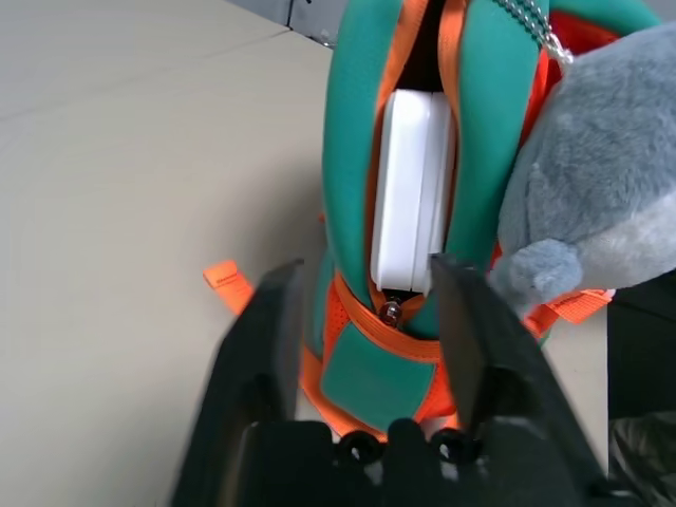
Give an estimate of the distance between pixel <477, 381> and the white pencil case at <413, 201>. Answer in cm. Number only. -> 10.1
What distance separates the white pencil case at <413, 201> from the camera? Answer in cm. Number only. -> 17.1
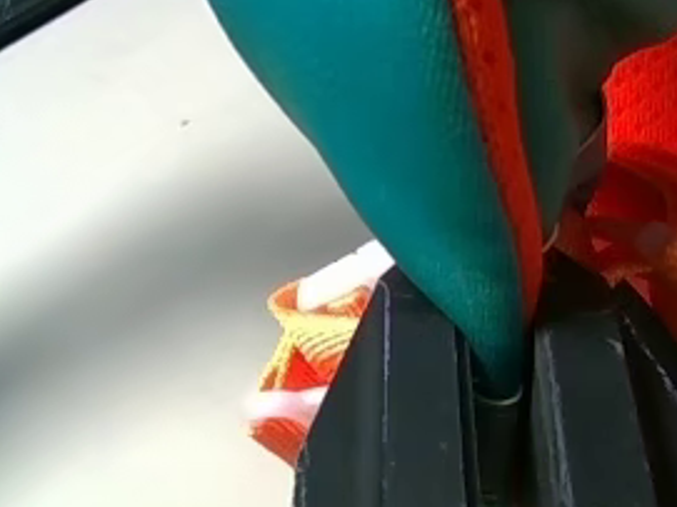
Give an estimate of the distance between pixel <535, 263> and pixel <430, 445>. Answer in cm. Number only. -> 2.3
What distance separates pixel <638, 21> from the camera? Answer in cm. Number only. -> 9.4
